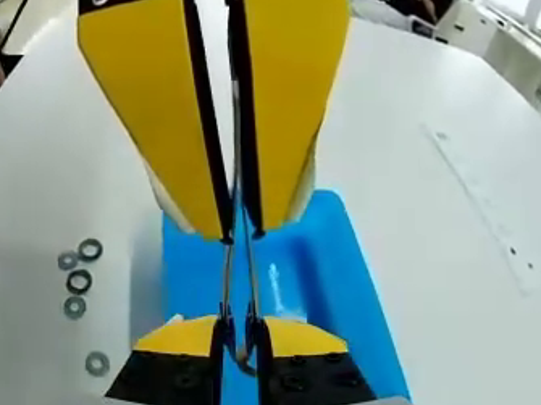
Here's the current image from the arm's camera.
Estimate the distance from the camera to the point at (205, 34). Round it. Roughly 0.49m.
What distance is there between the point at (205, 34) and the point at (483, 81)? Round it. Roughly 0.71m.
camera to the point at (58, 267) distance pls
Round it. Roughly 0.20m.
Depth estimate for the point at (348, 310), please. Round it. Roughly 0.21m.
